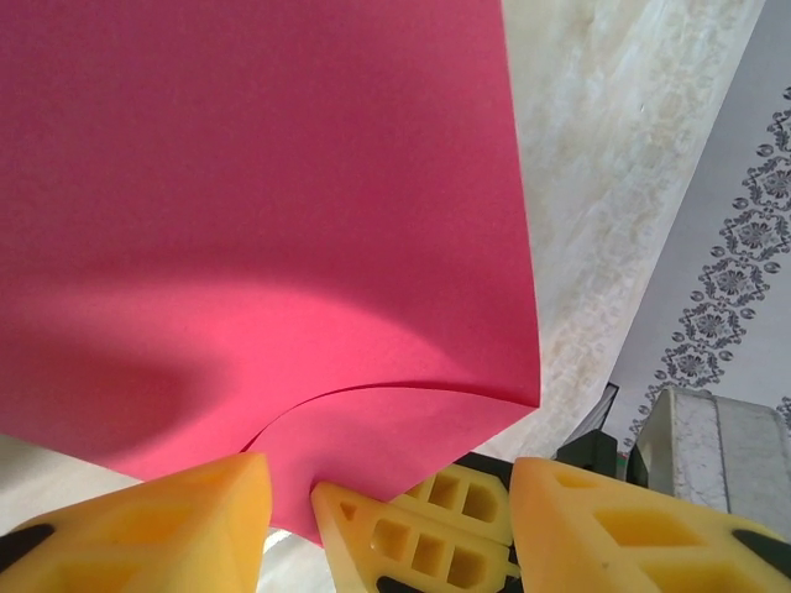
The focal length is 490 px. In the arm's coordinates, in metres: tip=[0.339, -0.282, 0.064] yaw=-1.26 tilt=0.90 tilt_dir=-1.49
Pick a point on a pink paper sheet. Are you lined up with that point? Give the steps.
Pink paper sheet: at (251, 210)
Where the gripper would land if lowered straight down: (239, 367)
Gap right in the image: about 0.006 m
Gap up in the image: about 0.042 m
Image right, in the arm's axes = (cos(yaw), sin(yaw)) = (cos(-1.26), sin(-1.26)) = (0.306, -0.952)
Image up, in the arm's axes = (-sin(yaw), cos(yaw)) = (0.952, 0.306)
Move = gap right * image right + gap up * image up = 0.006 * (0.306, -0.952) + 0.042 * (0.952, 0.306) = (0.042, 0.007) m
New position = tip + move = (0.339, -0.282) + (0.042, 0.007) = (0.381, -0.275) m
Distance to move = sqrt(0.042^2 + 0.007^2) = 0.043 m
Lined up (within 0.02 m)? 0.043 >= 0.02, so no
